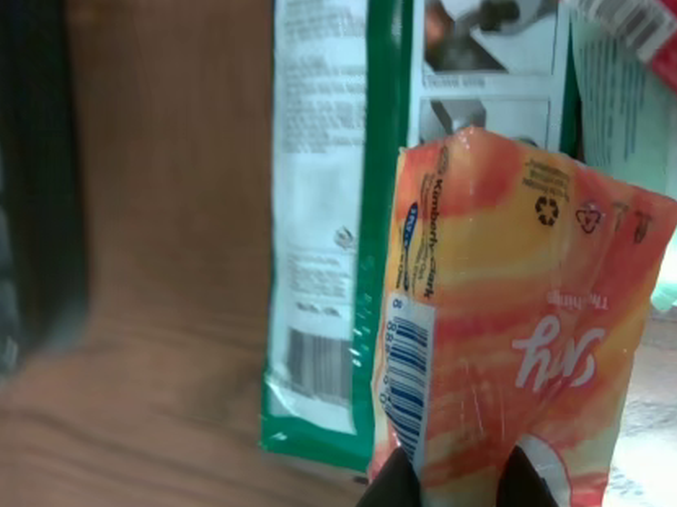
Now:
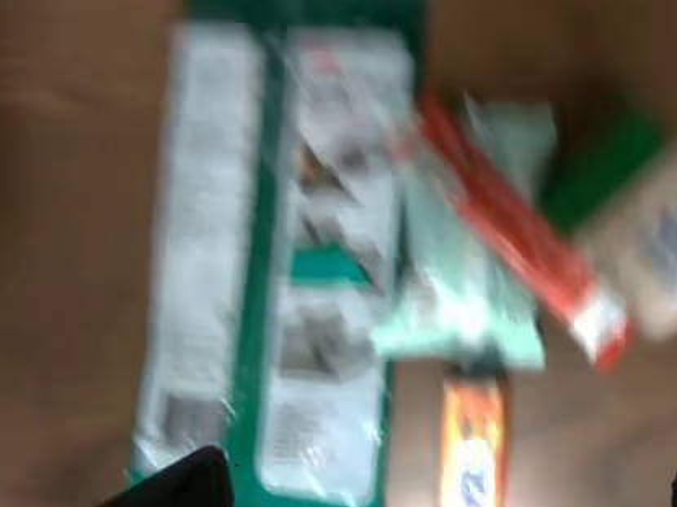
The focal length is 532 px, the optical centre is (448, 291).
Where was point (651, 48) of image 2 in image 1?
out of view
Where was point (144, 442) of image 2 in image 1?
[273, 381]
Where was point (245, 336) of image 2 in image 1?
[366, 260]
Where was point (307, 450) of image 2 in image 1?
hidden
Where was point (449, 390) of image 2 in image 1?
[637, 349]
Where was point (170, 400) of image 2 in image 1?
[294, 334]
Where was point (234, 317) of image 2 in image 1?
[352, 234]
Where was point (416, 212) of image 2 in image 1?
[585, 71]
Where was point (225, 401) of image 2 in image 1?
[348, 338]
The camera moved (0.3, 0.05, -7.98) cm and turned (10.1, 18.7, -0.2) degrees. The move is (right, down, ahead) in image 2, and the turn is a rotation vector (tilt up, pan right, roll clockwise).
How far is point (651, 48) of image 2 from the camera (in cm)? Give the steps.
In image 1: out of view, so can't triangulate
Depth ≈ 28.4 cm
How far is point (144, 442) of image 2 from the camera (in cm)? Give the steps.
In image 1: (273, 381)
Lens distortion: small
Without the rotation = (273, 381) rotated by (-10.1, -18.7, 0.2) degrees = (30, 510)
Disparity in x = 30 - 144 = -114 px
Pixels from centre = 30 - 448 = -418 px
Depth = (focal length × move right - pixels from centre × move ahead) / disparity = (532 × 0.3 - (-418) × (-7.98)) / (-114) = (159.6 - 3335.64) / (-114) = -3176.04 / (-114) = 27.9 cm
